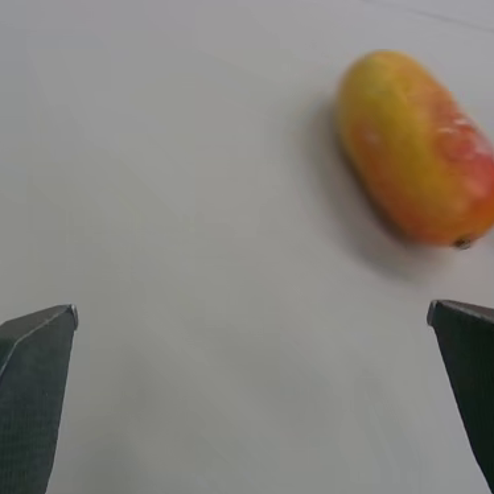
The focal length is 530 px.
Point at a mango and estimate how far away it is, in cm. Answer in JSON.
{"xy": [419, 151], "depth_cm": 21.4}
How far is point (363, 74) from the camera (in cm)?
24.2
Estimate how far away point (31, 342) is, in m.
0.078
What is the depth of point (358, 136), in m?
0.236
